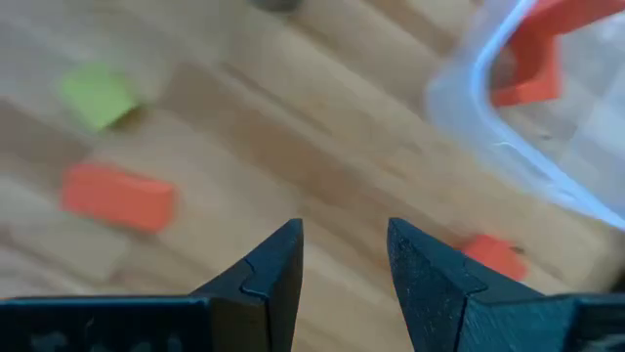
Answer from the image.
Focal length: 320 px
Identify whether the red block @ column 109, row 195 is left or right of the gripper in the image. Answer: left
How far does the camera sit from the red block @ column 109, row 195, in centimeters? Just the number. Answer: 19.9
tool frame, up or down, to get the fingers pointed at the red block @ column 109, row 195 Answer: down
